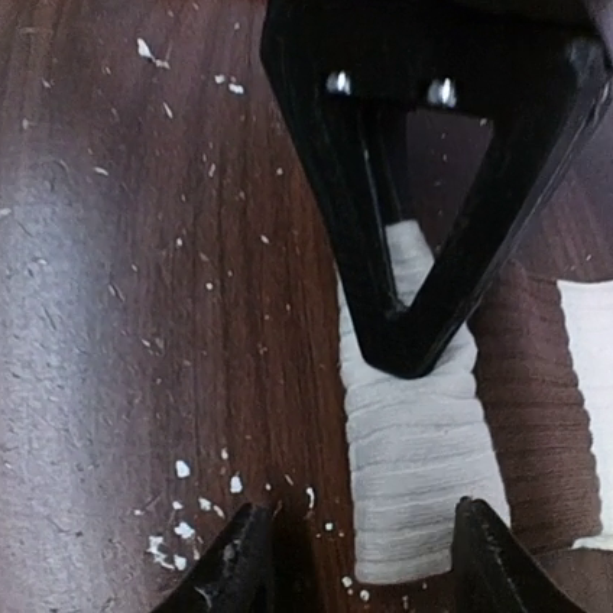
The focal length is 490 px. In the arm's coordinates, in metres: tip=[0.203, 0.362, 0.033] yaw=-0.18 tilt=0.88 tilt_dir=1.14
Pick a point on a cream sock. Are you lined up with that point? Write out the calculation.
Cream sock: at (422, 453)
Going straight down, the gripper lands at: (362, 526)
Error right in the image ≈ 0.011 m
Error up in the image ≈ 0.016 m
Image right, in the arm's axes = (cos(yaw), sin(yaw)) = (cos(-0.18), sin(-0.18)) = (0.984, -0.179)
Image up, in the arm's axes = (-sin(yaw), cos(yaw)) = (0.179, 0.984)
Move = error right × image right + error up × image up = 0.011 × (0.984, -0.179) + 0.016 × (0.179, 0.984) = (0.014, 0.014) m
Target = tip + move = (0.203, 0.362) + (0.014, 0.014) = (0.217, 0.376) m
Length of the move = √(0.014² + 0.014²) = 0.01980 m
Lined up (within 0.02 m)? 0.01980 < 0.02, so yes
